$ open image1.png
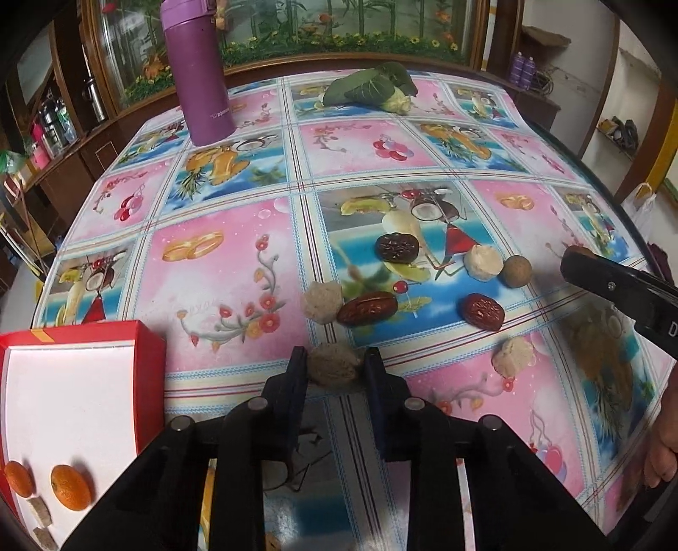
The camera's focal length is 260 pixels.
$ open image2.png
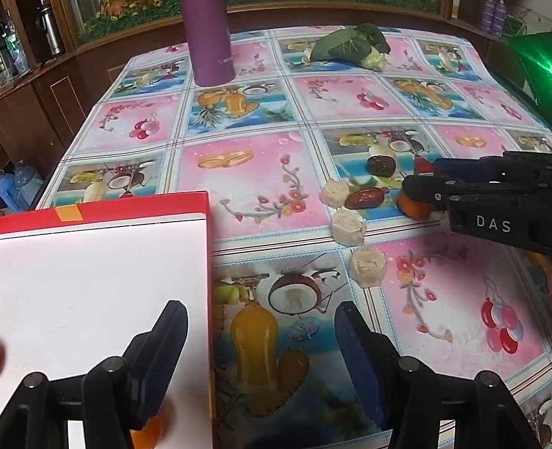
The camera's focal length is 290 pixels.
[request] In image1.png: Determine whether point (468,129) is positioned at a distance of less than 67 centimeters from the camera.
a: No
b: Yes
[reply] b
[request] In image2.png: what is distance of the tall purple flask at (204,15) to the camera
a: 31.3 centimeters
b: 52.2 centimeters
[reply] a
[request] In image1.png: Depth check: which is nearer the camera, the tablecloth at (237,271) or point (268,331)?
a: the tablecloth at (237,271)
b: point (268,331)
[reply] b
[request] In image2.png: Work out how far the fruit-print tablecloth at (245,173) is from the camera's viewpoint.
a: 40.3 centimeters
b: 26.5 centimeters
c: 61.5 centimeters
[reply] b
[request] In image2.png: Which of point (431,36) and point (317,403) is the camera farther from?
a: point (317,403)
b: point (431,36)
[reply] b
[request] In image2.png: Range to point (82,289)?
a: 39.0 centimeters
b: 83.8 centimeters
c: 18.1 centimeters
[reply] c
